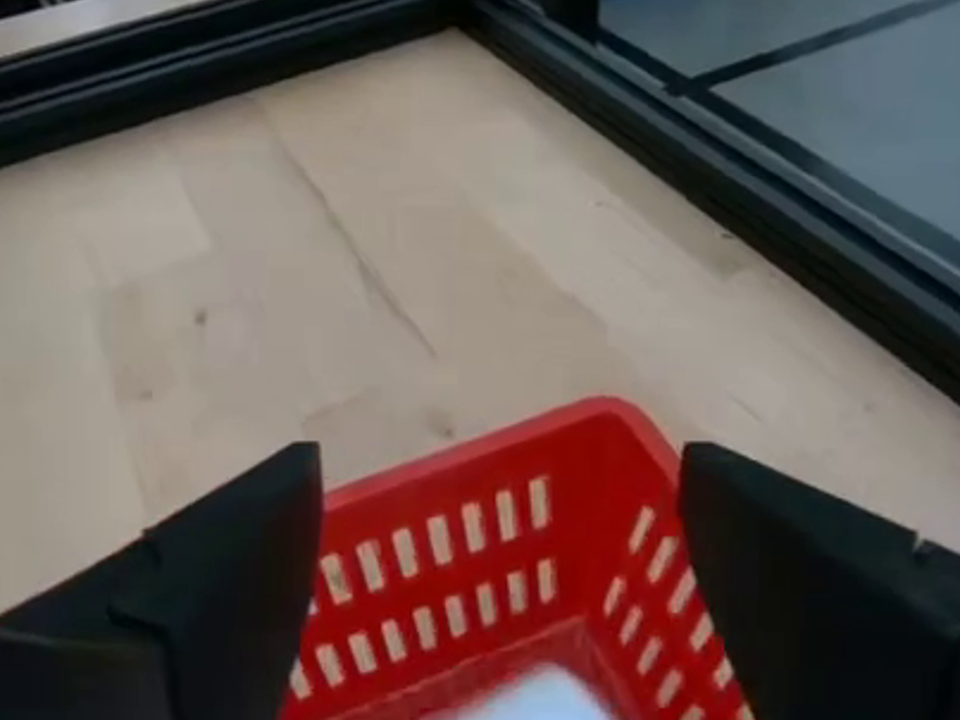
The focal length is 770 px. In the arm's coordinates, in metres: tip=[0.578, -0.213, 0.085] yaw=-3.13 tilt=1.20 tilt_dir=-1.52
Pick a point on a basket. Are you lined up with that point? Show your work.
Basket: pixel (480, 551)
Where the gripper would land if lowered straight down: (511, 692)
Gap right in the picture: about -0.004 m
Gap up in the picture: about 0.014 m
Picture right, in the arm's axes = (cos(yaw), sin(yaw)) = (cos(-3.13), sin(-3.13)) = (-1.000, -0.012)
Picture up, in the arm's axes = (-sin(yaw), cos(yaw)) = (0.012, -1.000)
Move = gap right * picture right + gap up * picture up = -0.004 * (-1.000, -0.012) + 0.014 * (0.012, -1.000) = (0.004, -0.014) m
Target = tip + move = (0.578, -0.213) + (0.004, -0.014) = (0.582, -0.227) m
Distance to move = sqrt(0.004^2 + (-0.014)^2) = 0.015 m
Lined up (within 0.02 m)? 0.015 < 0.02, so yes
